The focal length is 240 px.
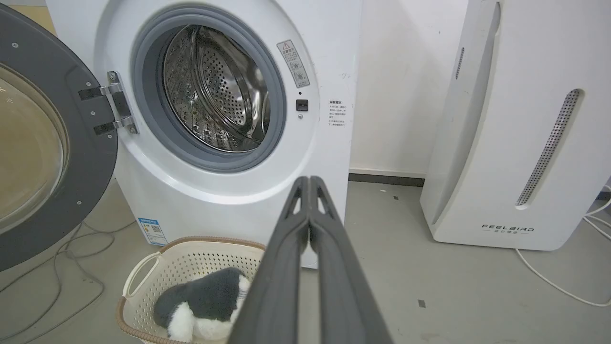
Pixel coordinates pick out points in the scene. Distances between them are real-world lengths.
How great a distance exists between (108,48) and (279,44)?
0.363m

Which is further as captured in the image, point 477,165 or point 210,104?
point 210,104

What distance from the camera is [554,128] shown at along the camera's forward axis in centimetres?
49.3

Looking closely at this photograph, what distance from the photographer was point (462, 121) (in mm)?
587

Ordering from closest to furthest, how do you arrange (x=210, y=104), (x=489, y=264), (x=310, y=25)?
(x=310, y=25)
(x=489, y=264)
(x=210, y=104)

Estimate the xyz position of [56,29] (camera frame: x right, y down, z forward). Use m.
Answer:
(-0.503, -0.284, 0.440)

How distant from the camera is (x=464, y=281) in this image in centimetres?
63.4

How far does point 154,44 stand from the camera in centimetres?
44.7

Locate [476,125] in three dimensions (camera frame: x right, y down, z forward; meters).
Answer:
(0.423, -0.110, 0.567)

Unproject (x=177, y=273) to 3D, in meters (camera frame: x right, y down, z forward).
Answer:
(-0.326, 0.264, 0.592)

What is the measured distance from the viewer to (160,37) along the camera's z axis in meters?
0.437

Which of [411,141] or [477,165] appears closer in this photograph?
[477,165]

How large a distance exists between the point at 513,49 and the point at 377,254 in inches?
23.81

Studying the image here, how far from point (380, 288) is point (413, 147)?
568 millimetres

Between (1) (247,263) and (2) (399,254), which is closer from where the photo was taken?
(1) (247,263)

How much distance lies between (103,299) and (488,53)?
1126 mm

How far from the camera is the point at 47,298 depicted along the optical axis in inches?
23.90

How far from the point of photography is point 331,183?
49.8 cm

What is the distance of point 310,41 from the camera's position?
0.373 metres

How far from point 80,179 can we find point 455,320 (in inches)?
35.20

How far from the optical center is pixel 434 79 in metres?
0.809

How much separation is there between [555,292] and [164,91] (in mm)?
1131

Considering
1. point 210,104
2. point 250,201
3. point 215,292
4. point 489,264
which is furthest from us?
point 210,104
